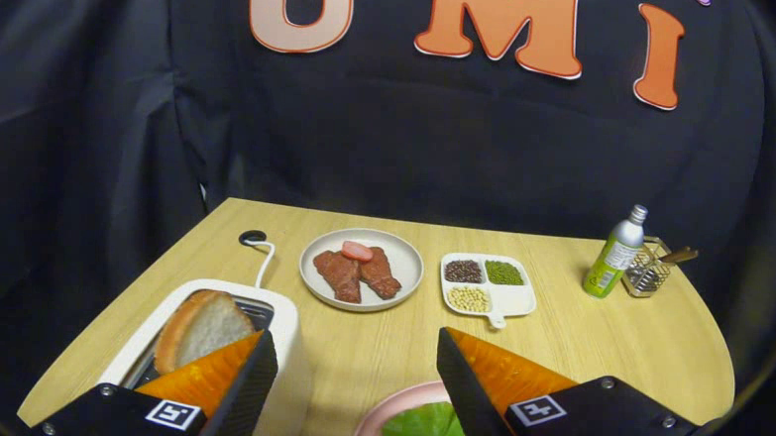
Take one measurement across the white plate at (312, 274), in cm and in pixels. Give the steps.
True size: about 20.3 cm
Opposite edges: (300, 270), (423, 270)
Size in the image = 423 - 300 = 123 px
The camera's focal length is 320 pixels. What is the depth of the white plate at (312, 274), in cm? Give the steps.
Depth = focal length * true size / size in the image = 320 * 20.3 / 123 = 52.8 cm
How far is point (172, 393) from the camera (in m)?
0.08
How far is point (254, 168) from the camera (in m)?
0.94
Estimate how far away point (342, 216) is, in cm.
71.1
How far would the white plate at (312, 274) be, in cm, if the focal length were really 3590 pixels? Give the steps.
Depth = focal length * true size / size in the image = 3590 * 20.3 / 123 = 592.5 cm
